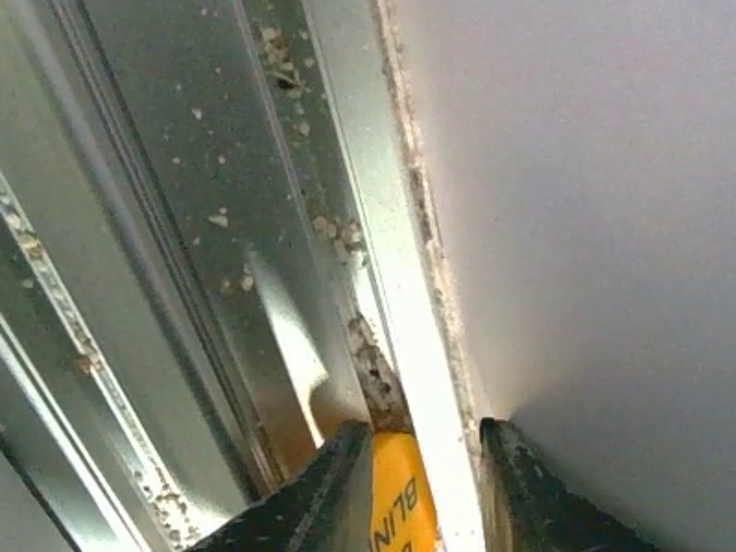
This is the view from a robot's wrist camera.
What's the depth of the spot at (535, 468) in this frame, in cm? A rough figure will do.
11 cm
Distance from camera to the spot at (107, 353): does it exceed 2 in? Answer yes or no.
yes
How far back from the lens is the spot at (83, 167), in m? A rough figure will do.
0.10 m
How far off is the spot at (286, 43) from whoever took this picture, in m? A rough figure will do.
0.13 m
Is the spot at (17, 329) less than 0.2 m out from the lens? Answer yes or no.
yes
